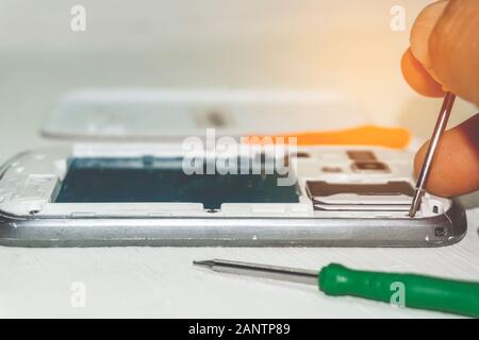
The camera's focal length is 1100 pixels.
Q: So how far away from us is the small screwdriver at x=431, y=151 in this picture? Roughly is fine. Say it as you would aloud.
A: Thirty-two centimetres.
